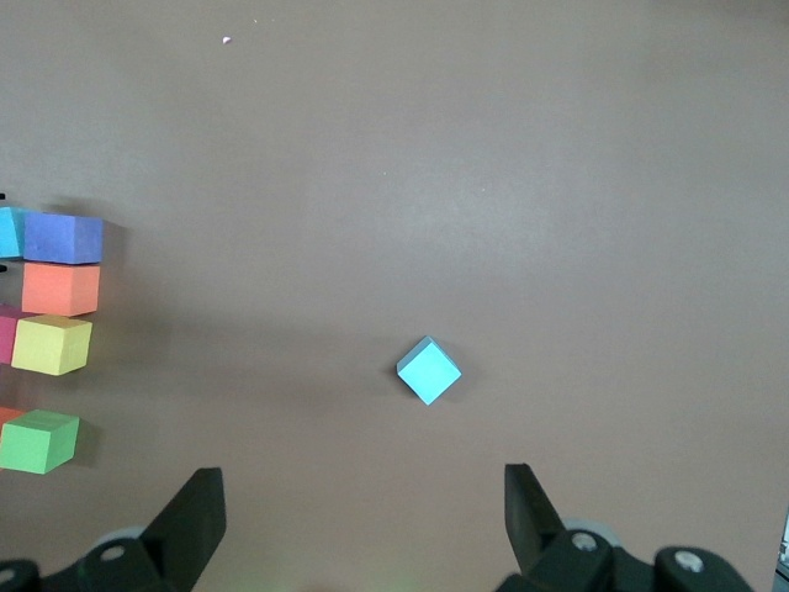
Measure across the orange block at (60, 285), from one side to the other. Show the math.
Actual size: about 6.3 cm
Opposite edges: (59, 314), (61, 265)
Size in pixels = sqrt((61 - 59)^2 + (314 - 265)^2) = 49 px
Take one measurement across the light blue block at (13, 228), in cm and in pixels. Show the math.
Actual size: about 6.0 cm
Opposite edges: (13, 207), (13, 257)
Size in pixels = 257 - 207 = 50 px
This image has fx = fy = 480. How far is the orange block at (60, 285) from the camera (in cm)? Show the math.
Distance = focal length * actual size / size in pixels = 480 * 6.3 / 49 = 61.7 cm
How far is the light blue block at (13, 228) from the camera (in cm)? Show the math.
Distance = focal length * actual size / size in pixels = 480 * 6.0 / 50 = 57.6 cm
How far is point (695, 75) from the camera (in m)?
0.65
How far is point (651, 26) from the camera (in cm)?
63.9
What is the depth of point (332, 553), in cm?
69.6
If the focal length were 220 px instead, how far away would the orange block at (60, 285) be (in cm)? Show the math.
Distance = focal length * actual size / size in pixels = 220 * 6.3 / 49 = 28.3 cm
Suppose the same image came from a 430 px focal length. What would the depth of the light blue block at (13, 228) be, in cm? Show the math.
Distance = focal length * actual size / size in pixels = 430 * 6.0 / 50 = 51.6 cm
